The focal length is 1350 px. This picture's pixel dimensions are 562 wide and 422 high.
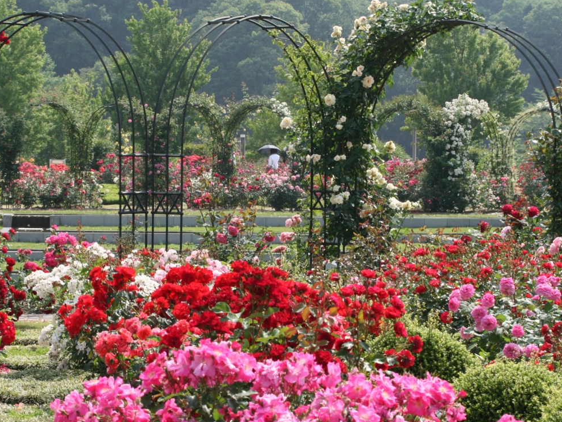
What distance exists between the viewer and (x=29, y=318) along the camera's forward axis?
13502mm

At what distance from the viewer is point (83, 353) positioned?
9217 mm

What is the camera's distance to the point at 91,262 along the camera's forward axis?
444 inches

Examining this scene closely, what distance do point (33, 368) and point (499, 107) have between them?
5240 centimetres

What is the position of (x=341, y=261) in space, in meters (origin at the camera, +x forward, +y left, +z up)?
(11.81, -0.53, -0.44)

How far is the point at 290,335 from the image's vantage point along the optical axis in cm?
501

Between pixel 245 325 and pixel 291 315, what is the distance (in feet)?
0.89

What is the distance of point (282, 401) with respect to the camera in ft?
12.1

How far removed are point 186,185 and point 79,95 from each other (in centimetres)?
2724

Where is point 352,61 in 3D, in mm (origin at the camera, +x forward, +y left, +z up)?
(14778, -777, 1632)

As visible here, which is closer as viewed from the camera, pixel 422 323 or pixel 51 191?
pixel 422 323

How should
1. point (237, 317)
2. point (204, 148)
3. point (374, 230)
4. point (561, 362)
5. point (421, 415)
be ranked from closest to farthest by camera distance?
point (421, 415) → point (237, 317) → point (561, 362) → point (374, 230) → point (204, 148)

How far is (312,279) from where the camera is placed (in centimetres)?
1002

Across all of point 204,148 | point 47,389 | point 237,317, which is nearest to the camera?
point 237,317

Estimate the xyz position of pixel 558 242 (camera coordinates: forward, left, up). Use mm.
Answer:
(10529, -2164, -247)

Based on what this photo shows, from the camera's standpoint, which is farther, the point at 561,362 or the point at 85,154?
the point at 85,154

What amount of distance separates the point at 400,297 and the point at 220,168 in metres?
23.0

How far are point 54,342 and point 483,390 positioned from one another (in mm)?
4078

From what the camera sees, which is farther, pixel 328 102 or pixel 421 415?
pixel 328 102

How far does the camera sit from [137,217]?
24117 mm

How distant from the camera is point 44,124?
171ft

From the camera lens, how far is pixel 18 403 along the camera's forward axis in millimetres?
8082

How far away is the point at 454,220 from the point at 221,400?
22.8 m
